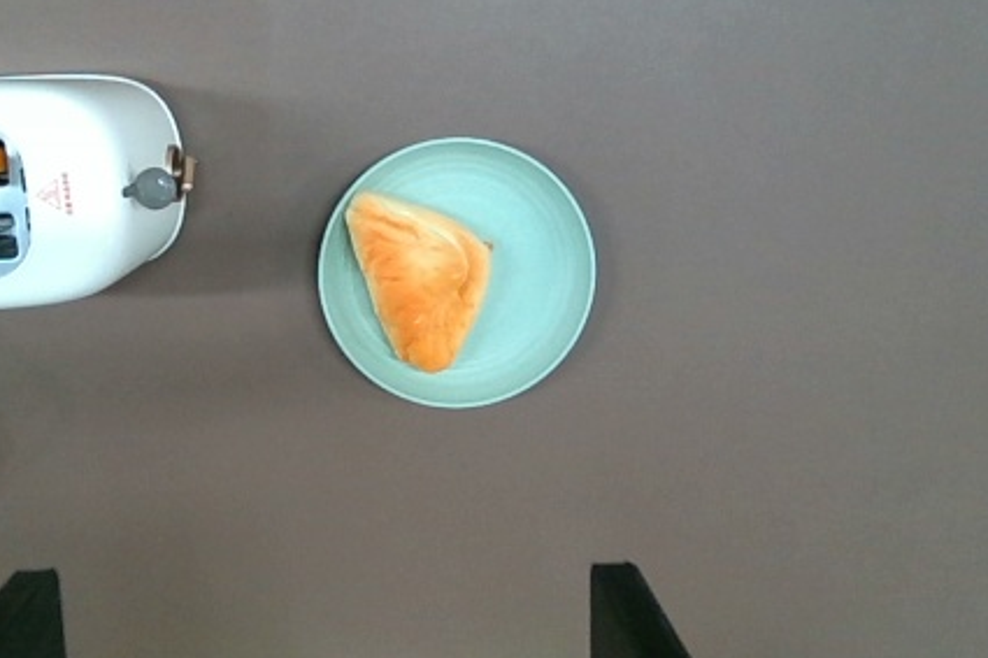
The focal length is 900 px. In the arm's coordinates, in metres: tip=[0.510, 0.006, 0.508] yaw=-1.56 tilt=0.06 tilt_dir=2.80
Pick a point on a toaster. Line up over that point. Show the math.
Toaster: pixel (22, 189)
Spot straight below the gripper: (395, 198)
Offset right in the picture ≈ -0.206 m
Offset up in the picture ≈ 0.026 m
Picture right, in the arm's axes = (cos(yaw), sin(yaw)) = (cos(-1.56), sin(-1.56)) = (0.011, -1.000)
Picture up, in the arm's axes = (-sin(yaw), cos(yaw)) = (1.000, 0.011)
Move = offset right × picture right + offset up × picture up = -0.206 × (0.011, -1.000) + 0.026 × (1.000, 0.011) = (0.024, 0.206) m
Goal = tip + move = (0.510, 0.006) + (0.024, 0.206) = (0.534, 0.212) m
Distance to move = √(0.024² + 0.206²) = 0.207 m
Lined up before the move (within 0.02 m)? 0.207 ≥ 0.02, so no
